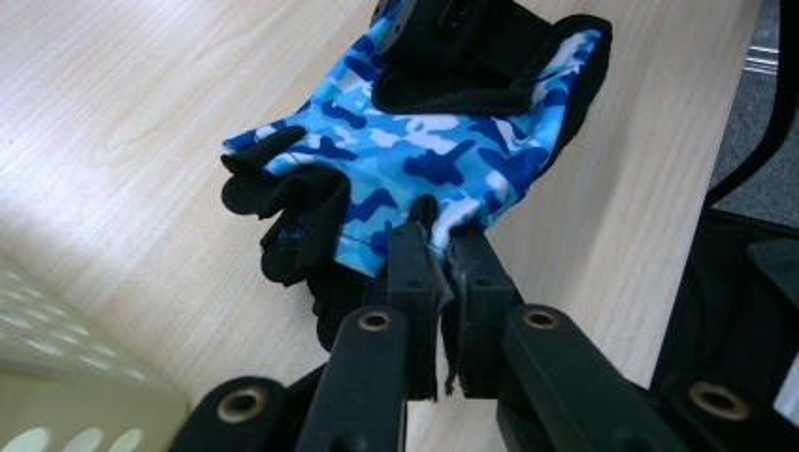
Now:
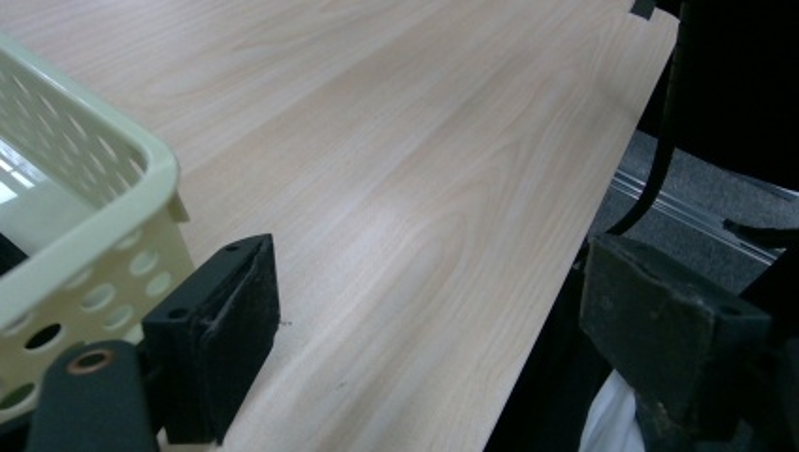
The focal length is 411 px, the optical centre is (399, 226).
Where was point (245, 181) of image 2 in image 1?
[226, 226]
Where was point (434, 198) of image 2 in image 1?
hidden
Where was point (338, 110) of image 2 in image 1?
hidden
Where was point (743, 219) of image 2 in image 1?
out of view
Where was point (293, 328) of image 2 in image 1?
hidden
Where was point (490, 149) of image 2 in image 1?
hidden
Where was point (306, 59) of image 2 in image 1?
[279, 37]
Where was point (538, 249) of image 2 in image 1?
[630, 231]
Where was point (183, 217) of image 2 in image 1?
[65, 371]
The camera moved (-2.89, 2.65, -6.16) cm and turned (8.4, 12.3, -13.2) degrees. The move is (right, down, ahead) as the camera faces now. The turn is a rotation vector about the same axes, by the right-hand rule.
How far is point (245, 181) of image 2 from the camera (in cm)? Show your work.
In image 1: (226, 226)
Lens distortion: small
Corrected for the turn = (226, 226) rotated by (-8.4, -12.3, 13.2) degrees = (108, 234)
Shift in x = 108 − 245 = -137 px
Pixels from centre = 108 − 399 = -291 px
Depth = (focal length × move right − pixels from centre × move ahead) ÷ shift = (411 × (-2.89) − (-291) × (-6.16)) ÷ (-137) = (-1187.79 − 1792.56) ÷ (-137) = -2980.35 ÷ (-137) = 21.8 cm
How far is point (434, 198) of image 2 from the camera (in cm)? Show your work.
In image 1: hidden, so can't triangulate
Estimated depth ≈ 23.0 cm
